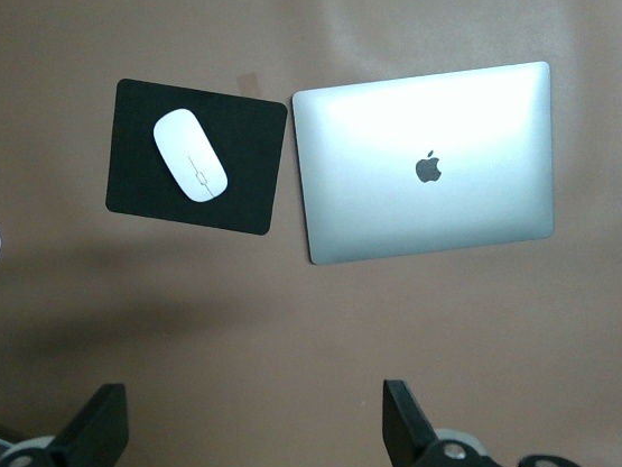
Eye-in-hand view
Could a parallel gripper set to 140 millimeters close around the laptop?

No

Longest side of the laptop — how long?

302 millimeters

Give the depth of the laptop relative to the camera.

522 millimeters

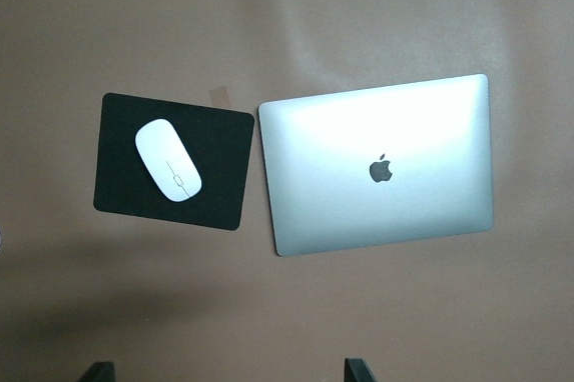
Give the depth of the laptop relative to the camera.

523 millimeters

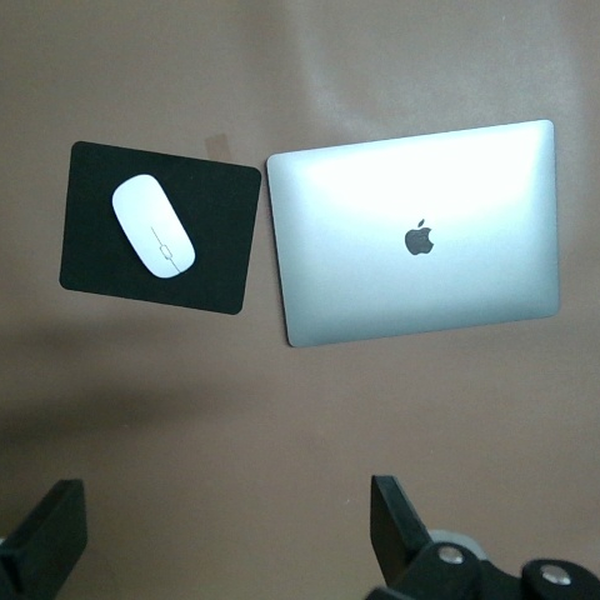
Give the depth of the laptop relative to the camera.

522 millimeters

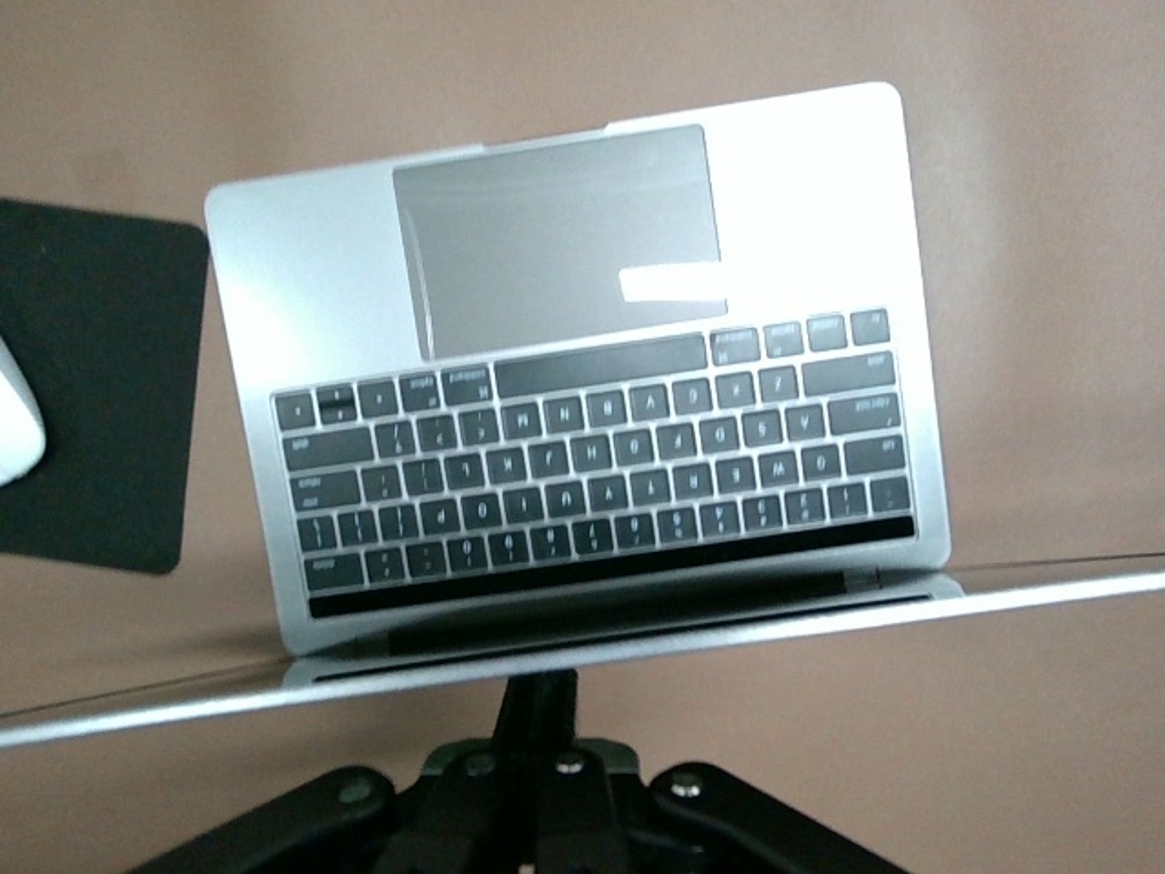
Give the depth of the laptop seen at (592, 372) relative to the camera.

308 millimeters

